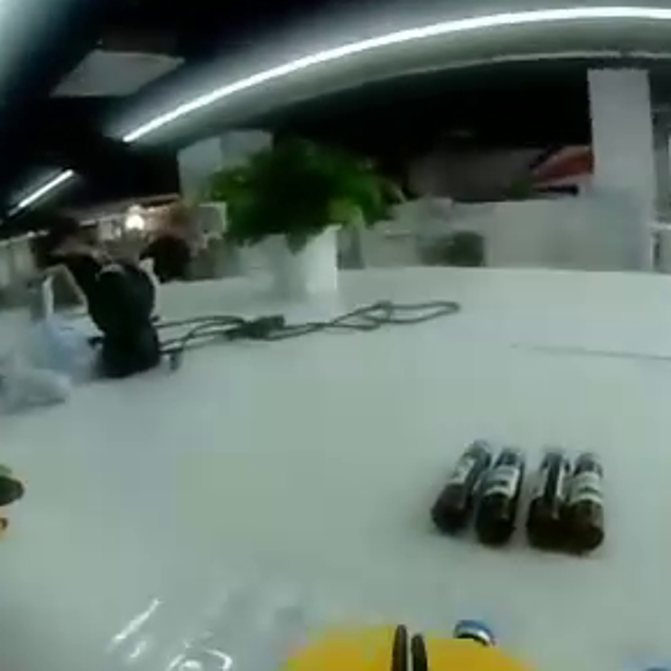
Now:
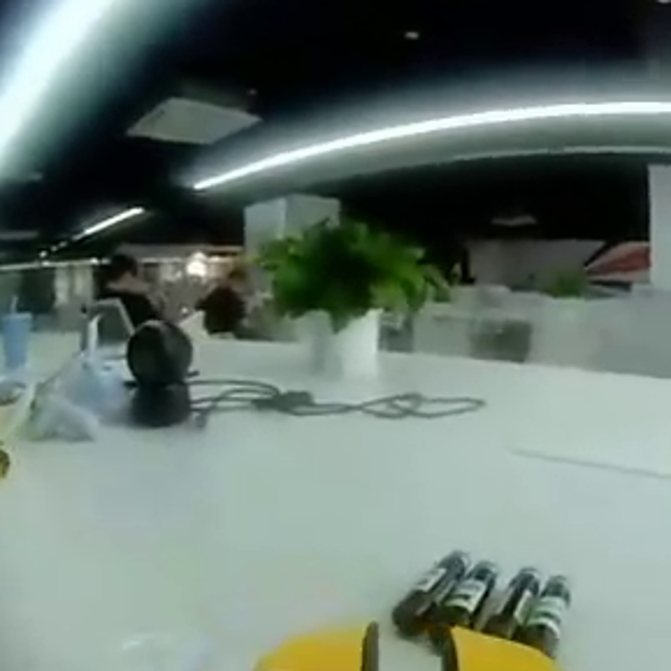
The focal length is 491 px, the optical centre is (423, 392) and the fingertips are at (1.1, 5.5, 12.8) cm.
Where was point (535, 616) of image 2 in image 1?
[576, 493]
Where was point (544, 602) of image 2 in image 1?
[581, 478]
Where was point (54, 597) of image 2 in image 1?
[64, 569]
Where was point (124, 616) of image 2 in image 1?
[145, 572]
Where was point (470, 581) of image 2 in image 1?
[501, 467]
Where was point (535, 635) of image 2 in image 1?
[581, 512]
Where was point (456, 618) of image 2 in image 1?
[497, 507]
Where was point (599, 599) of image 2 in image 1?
[629, 473]
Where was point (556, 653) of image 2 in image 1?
[602, 527]
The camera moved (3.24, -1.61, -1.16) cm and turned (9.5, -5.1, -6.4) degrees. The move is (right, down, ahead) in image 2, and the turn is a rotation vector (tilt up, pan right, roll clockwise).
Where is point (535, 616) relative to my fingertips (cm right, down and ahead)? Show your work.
In image 1: (576, 493)
Lens distortion: noticeable, but triangulation still works here
Without the rotation = (576, 493) rotated by (-9.5, 5.1, 6.4) degrees = (617, 607)
Shift in x = 617 - 535 = 82 px
Pixels from centre = 617 - 423 = 194 px
Depth = (focal length * move right - pixels from centre * move ahead) / shift = (491 * 3.24 - 194 * (-1.16)) / 82 = (1590.84 - (-225.04)) / 82 = 1815.88 / 82 = 22.1 cm
Right of the camera ~ 5.6 cm
Down from the camera ~ 11.1 cm
From the fingertips = (right, down, depth) - fingertips = (5.6, 11.1, 22.1) - (1.1, 5.5, 12.8) = (4.5, 5.6, 9.3) cm
Is that point where the fingertips would close? no
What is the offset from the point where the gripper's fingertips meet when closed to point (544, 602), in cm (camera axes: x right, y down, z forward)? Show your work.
In image 1: (581, 478)
Lens distortion: noticeable, but triangulation still works here
Without the rotation = (581, 478) rotated by (-9.5, 5.1, 6.4) degrees = (623, 591)
Shift in x = 623 - 544 = 79 px
Pixels from centre = 623 - 423 = 200 px
Depth = (focal length * move right - pixels from centre * move ahead) / shift = (491 * 3.24 - 200 * (-1.16)) / 79 = (1590.84 - (-232)) / 79 = 1822.84 / 79 = 23.1 cm
Right of the camera ~ 6.2 cm
Down from the camera ~ 10.8 cm
From the fingertips = (right, down, depth) - fingertips = (6.2, 10.8, 23.1) - (1.1, 5.5, 12.8) = (5.1, 5.3, 10.3) cm
Is that point where the fingertips would close? no
